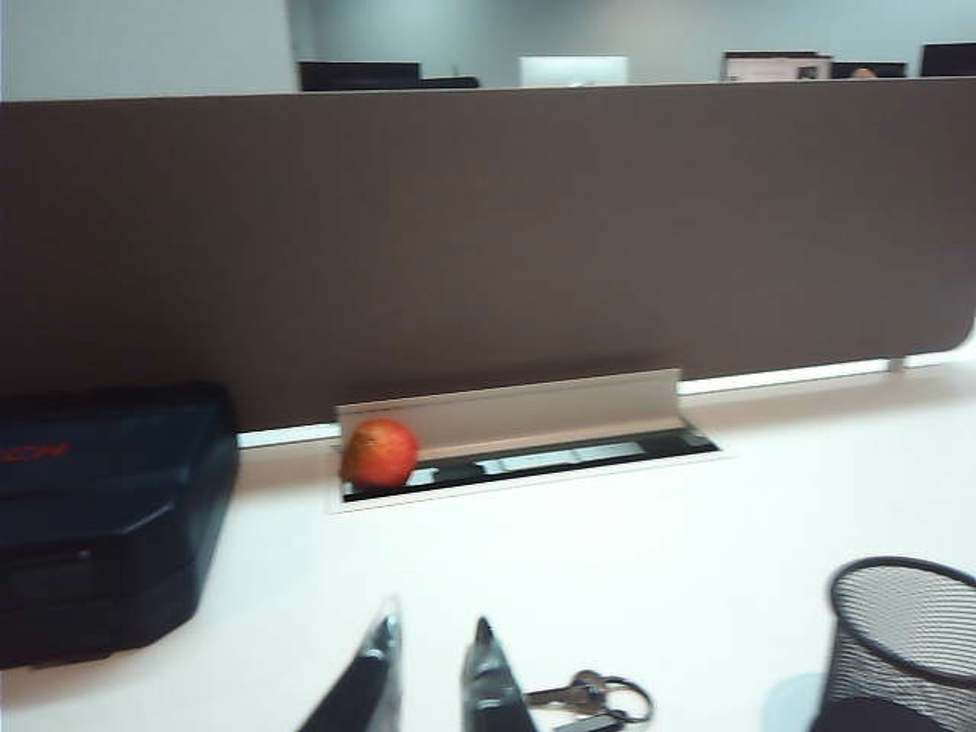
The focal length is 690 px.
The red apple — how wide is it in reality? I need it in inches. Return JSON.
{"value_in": 2.7}
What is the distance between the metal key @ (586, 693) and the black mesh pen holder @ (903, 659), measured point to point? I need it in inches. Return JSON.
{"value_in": 6.8}
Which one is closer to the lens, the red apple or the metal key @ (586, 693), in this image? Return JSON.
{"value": "metal key"}
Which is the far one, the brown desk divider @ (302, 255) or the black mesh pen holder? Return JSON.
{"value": "brown desk divider"}
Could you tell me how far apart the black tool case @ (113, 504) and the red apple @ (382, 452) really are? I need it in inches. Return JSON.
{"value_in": 9.1}
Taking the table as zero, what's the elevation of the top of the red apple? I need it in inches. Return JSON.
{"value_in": 2.1}
